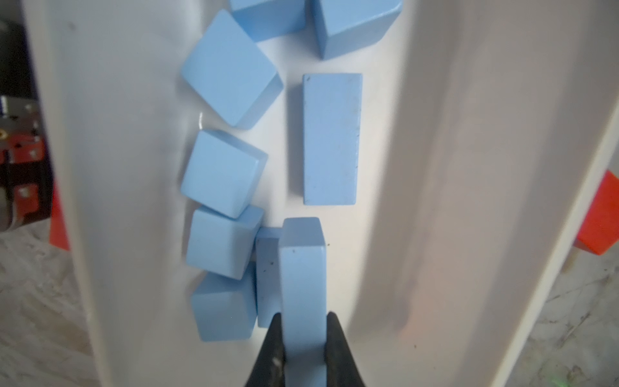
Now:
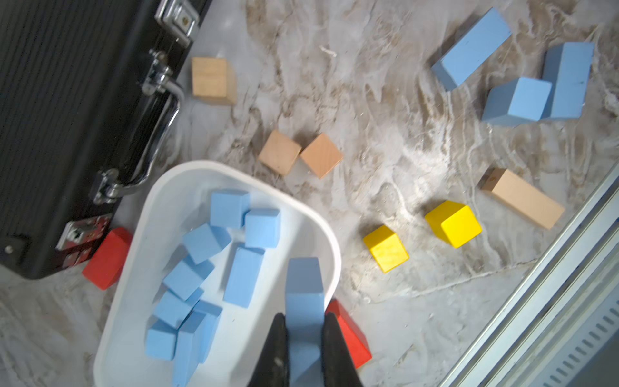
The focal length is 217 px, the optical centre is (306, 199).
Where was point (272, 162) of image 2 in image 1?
out of view
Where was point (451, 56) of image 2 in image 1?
out of view
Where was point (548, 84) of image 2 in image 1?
out of view
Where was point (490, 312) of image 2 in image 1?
out of view
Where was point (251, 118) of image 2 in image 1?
out of view
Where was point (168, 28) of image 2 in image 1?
out of view
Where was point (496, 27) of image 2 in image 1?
out of view
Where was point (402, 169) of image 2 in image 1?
out of view
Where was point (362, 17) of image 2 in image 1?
out of view
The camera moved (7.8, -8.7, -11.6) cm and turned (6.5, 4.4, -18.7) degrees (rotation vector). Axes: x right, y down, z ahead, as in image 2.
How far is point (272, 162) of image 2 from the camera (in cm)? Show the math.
Same point in image 1: out of view, so can't triangulate
Estimated depth: about 19.7 cm
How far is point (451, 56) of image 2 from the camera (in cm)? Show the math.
Same point in image 1: out of view, so can't triangulate
Estimated depth: about 19.7 cm
